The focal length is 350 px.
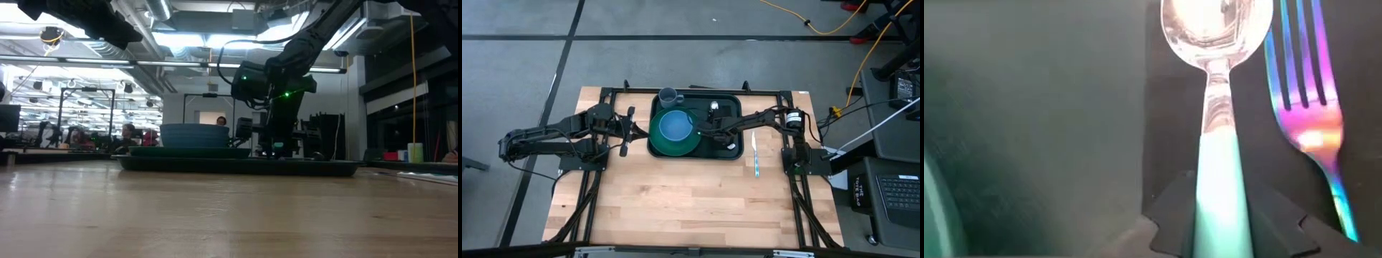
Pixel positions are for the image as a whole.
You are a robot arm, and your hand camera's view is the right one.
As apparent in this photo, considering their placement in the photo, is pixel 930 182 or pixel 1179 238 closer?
pixel 1179 238

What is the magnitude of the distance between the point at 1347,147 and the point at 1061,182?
0.10 meters

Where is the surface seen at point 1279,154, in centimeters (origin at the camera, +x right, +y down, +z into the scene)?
(4.4, 0.9, 11.7)

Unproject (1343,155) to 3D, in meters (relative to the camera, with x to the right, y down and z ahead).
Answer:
(0.064, 0.009, 0.109)

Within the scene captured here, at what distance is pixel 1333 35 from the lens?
0.419 feet

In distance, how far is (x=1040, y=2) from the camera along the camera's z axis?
0.18 m

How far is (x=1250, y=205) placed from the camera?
8.3cm

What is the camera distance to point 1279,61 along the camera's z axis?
13.0 cm

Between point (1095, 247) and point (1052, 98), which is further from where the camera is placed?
point (1052, 98)

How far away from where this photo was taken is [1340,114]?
0.377 feet

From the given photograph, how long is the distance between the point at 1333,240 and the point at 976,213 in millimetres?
126

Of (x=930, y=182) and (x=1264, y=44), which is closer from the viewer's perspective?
(x=930, y=182)

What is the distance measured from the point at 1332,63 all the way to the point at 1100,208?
101 mm

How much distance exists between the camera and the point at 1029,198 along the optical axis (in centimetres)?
13.5

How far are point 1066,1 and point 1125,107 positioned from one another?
7.0 cm

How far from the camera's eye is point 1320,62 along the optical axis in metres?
0.12

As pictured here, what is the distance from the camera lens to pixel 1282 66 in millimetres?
129
